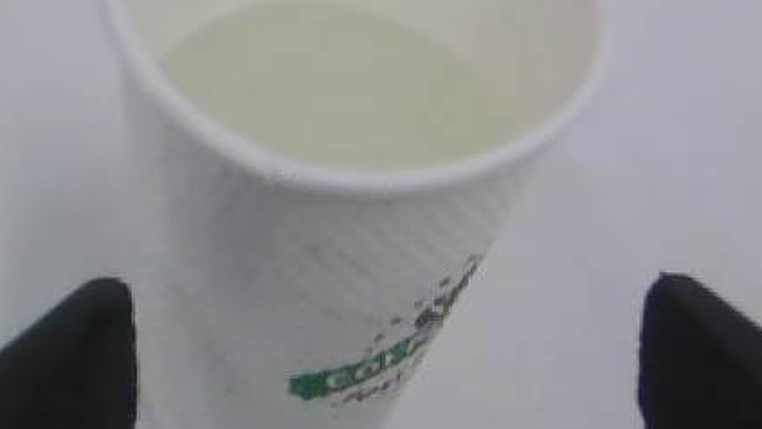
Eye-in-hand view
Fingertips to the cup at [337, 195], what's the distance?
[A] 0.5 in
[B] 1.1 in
[B]
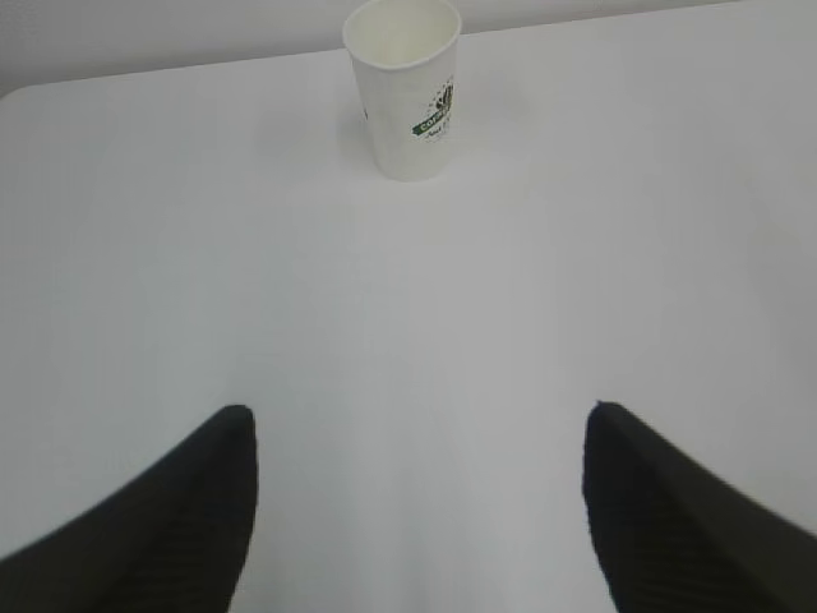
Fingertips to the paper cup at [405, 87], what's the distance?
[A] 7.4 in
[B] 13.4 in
[B]
